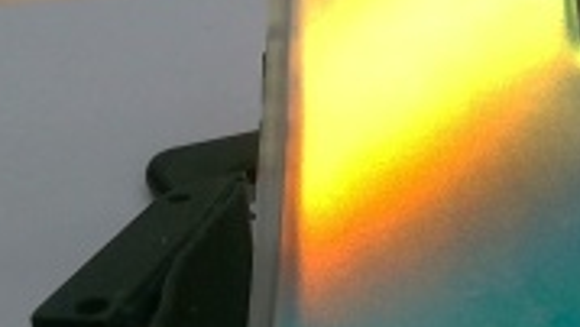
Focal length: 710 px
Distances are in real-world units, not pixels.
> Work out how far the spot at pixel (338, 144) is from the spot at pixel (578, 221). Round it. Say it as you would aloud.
three centimetres
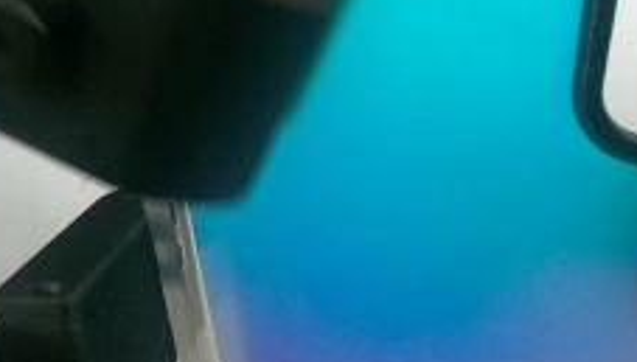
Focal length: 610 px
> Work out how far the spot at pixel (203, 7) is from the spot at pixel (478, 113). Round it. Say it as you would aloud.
three centimetres
